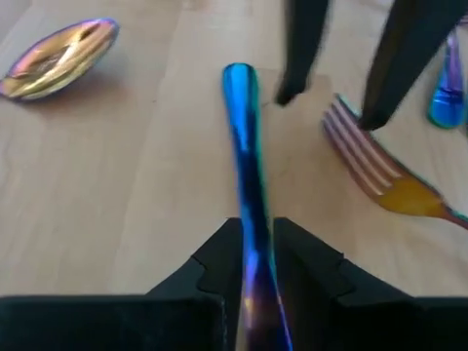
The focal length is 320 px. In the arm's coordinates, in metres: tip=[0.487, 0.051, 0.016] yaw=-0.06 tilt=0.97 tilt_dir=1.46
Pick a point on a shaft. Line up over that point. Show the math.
Shaft: pixel (251, 211)
Spot straight below the gripper: (258, 243)
Offset right in the image ≈ -0.002 m
Offset up in the image ≈ 0.014 m
Image right, in the arm's axes = (cos(yaw), sin(yaw)) = (cos(-0.06), sin(-0.06)) = (0.998, -0.060)
Image up, in the arm's axes = (-sin(yaw), cos(yaw)) = (0.060, 0.998)
Move = offset right × image right + offset up × image up = -0.002 × (0.998, -0.060) + 0.014 × (0.060, 0.998) = (-0.001, 0.014) m
Target = tip + move = (0.487, 0.051) + (-0.001, 0.014) = (0.486, 0.065) m
Distance to move = √((-0.001)² + 0.014²) = 0.014 m
Already lined up (within 0.02 m)? 0.014 < 0.02, so yes
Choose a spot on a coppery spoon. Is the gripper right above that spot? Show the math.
Coppery spoon: pixel (64, 54)
Spot straight below the gripper: (258, 243)
Offset right in the image ≈ -0.091 m
Offset up in the image ≈ 0.086 m
Image right, in the arm's axes = (cos(yaw), sin(yaw)) = (cos(-0.06), sin(-0.06)) = (0.998, -0.060)
Image up, in the arm's axes = (-sin(yaw), cos(yaw)) = (0.060, 0.998)
Move = offset right × image right + offset up × image up = -0.091 × (0.998, -0.060) + 0.086 × (0.060, 0.998) = (-0.086, 0.091) m
Target = tip + move = (0.487, 0.051) + (-0.086, 0.091) = (0.401, 0.142) m
Distance to move = √((-0.086)² + 0.091²) = 0.125 m
Lined up (within 0.02 m)? 0.125 ≥ 0.02, so no
